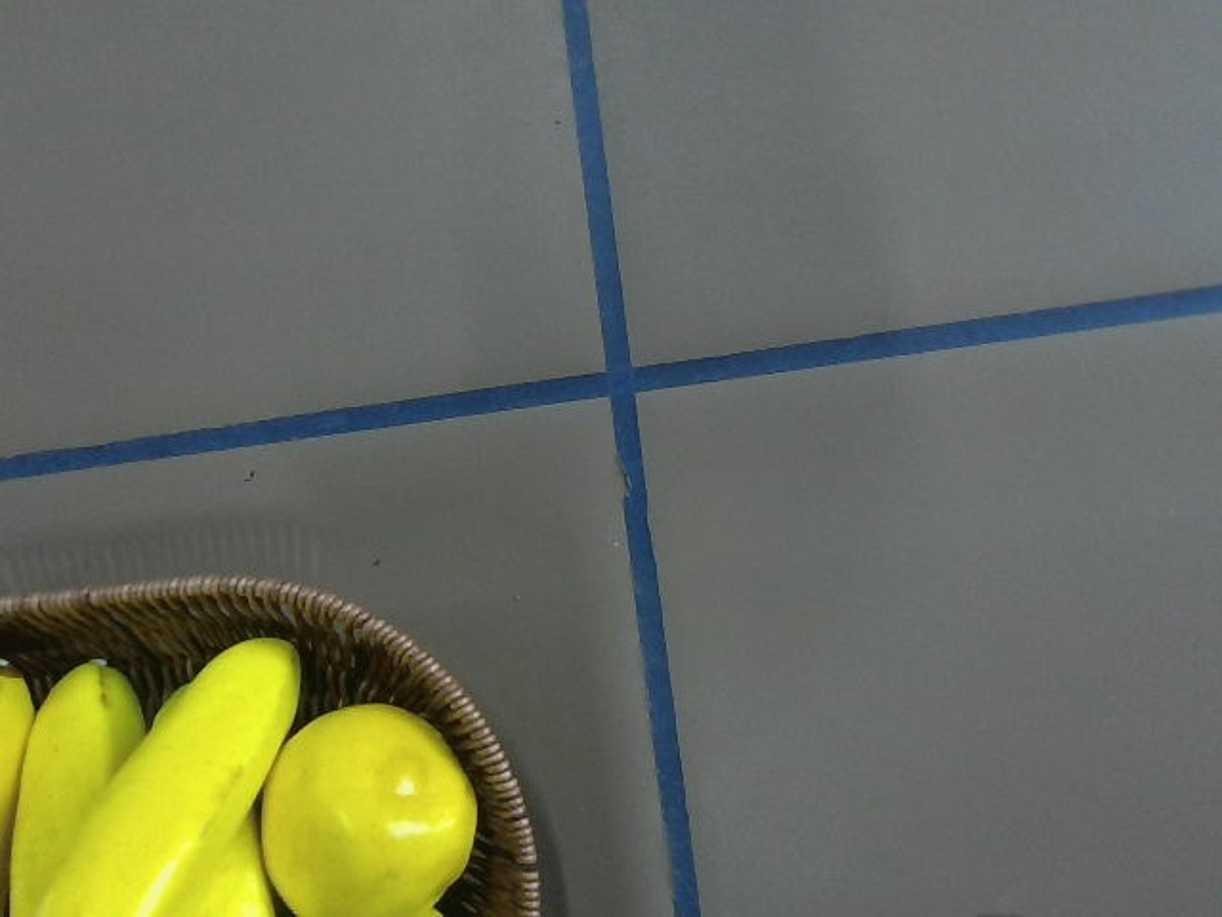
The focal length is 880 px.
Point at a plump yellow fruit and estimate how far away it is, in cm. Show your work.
Location: (367, 812)
Endpoints: (262, 810), (476, 810)
Apparent size = 476 - 262 = 214 px
Physical size ~ 7.1 cm
Depth = focal length * physical size / apparent size = 880 * 7.1 / 214 = 29.2 cm
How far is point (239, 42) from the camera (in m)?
0.37
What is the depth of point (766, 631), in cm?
35.0
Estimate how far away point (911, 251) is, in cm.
34.5
